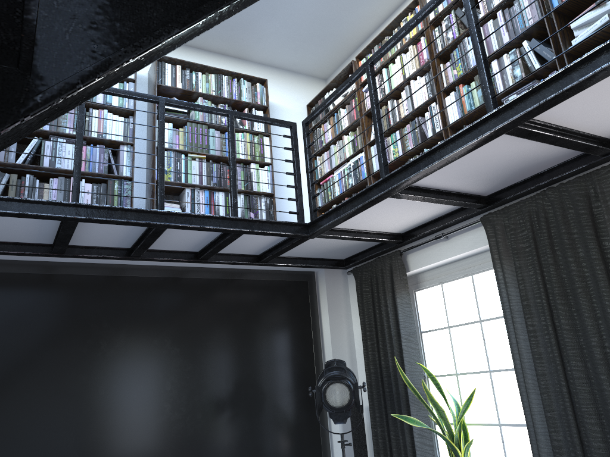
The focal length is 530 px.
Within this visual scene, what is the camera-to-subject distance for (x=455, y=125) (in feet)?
11.8

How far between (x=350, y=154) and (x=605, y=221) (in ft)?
7.50

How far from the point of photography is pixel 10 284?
3729 millimetres

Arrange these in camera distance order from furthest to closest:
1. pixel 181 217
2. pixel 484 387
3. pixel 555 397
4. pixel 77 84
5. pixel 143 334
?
1. pixel 143 334
2. pixel 484 387
3. pixel 181 217
4. pixel 555 397
5. pixel 77 84

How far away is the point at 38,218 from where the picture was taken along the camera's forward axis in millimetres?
3025

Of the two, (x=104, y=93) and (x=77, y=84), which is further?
(x=104, y=93)

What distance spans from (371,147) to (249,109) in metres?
1.22

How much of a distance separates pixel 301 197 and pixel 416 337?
1.40m

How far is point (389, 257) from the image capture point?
4335mm

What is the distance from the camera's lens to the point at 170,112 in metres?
4.35

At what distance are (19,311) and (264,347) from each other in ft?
6.22

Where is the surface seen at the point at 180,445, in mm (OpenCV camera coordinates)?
(-925, 1774, 3930)

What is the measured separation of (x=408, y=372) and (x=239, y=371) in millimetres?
1365

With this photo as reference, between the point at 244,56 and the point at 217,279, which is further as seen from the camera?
the point at 244,56

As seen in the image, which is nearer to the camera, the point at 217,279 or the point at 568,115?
the point at 568,115

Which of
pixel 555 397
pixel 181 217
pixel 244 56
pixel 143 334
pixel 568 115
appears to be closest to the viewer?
pixel 568 115

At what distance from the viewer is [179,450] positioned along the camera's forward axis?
3.91 metres

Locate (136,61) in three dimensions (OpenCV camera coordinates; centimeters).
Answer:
(-16, -14, 51)

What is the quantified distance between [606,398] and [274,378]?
2575 mm

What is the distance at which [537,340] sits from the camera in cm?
306

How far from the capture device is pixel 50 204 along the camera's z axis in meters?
3.04

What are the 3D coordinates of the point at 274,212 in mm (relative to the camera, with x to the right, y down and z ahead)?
(-257, 46, 4515)

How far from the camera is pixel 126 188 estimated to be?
3.96m
